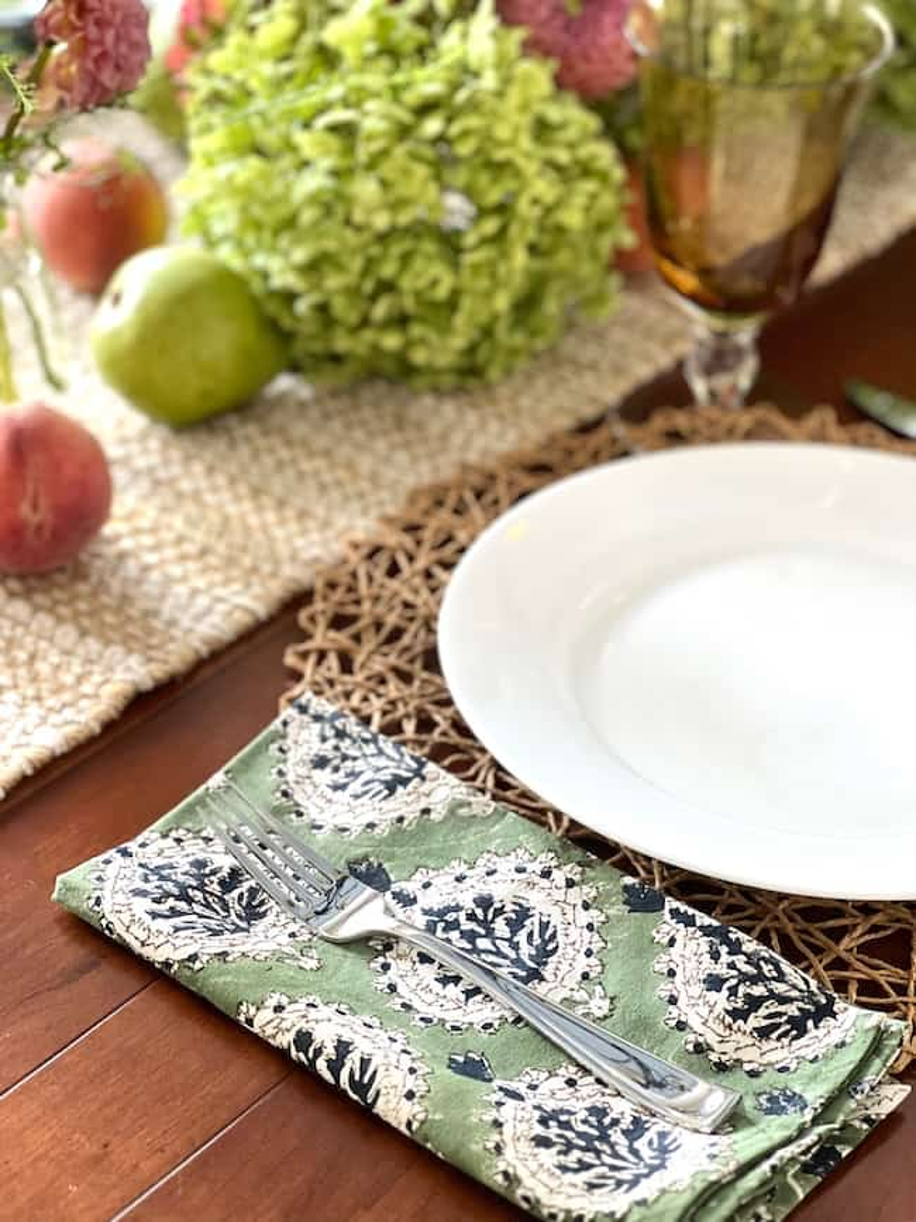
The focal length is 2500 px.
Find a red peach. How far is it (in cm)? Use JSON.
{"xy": [95, 213], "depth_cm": 113.2}
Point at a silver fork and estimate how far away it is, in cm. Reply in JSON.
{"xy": [378, 916], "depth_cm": 79.1}
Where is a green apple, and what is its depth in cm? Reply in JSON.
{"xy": [183, 336], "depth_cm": 103.5}
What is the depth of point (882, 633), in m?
0.908
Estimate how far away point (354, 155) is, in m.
1.025
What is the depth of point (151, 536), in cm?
100.4
